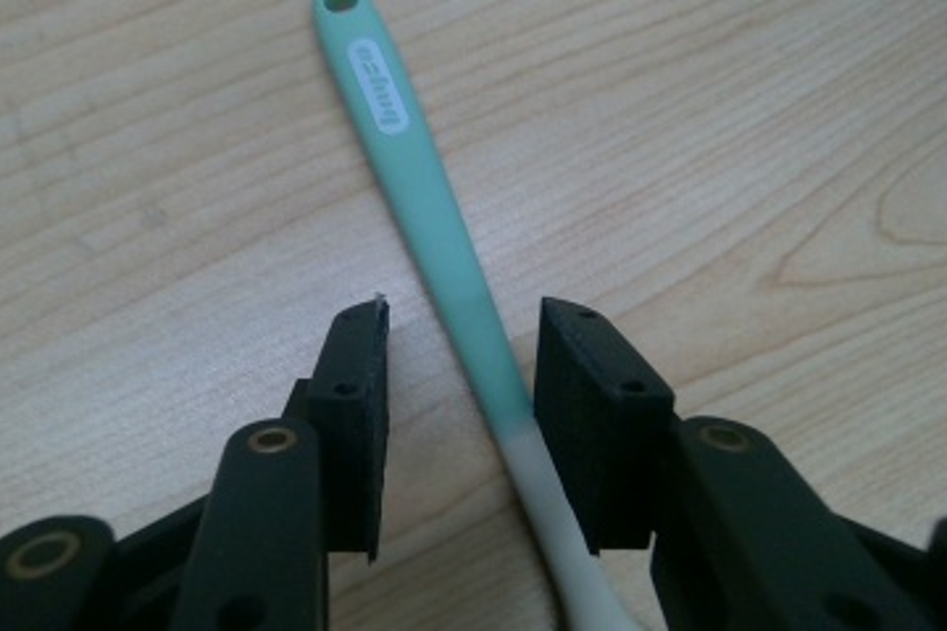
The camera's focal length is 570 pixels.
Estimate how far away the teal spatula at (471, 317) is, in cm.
11.4
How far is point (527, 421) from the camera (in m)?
0.109
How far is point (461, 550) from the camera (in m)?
0.108
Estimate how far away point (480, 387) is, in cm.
11.1
